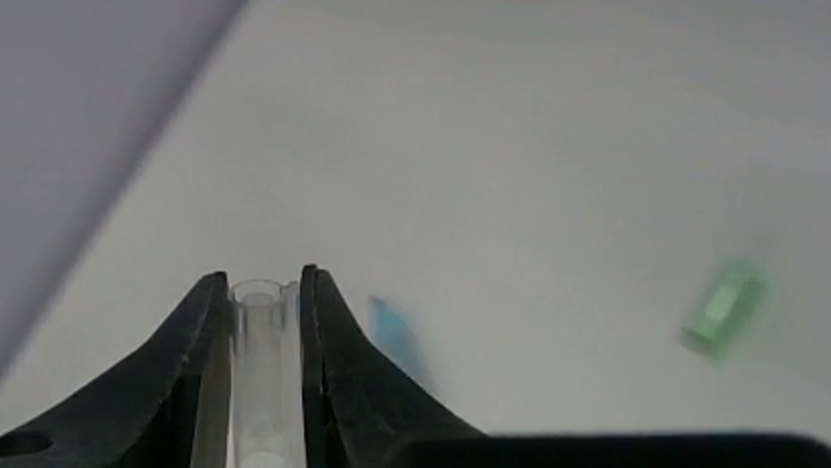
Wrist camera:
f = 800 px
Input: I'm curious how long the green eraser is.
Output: About 44mm
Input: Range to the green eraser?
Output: About 347mm
